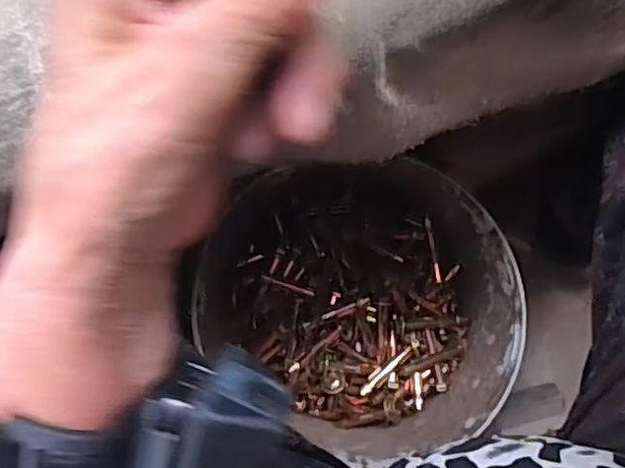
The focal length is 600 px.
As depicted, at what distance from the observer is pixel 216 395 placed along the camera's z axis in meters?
0.184

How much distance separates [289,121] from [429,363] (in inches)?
17.78

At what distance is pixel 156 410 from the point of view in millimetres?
187

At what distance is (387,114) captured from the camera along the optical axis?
25.5 cm

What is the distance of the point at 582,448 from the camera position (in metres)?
0.310

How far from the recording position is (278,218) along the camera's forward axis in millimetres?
580

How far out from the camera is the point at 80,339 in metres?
0.155

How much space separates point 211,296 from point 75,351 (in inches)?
14.59

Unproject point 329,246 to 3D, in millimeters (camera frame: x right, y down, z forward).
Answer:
(10, 11, 568)

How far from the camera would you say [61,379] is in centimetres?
15.9

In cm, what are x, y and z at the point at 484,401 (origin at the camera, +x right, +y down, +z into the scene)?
(12.5, 12.7, 48.4)

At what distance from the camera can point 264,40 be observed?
12.8 centimetres

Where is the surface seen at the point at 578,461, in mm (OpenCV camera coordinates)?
(118, 104, 299)

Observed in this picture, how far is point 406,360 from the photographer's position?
554 mm
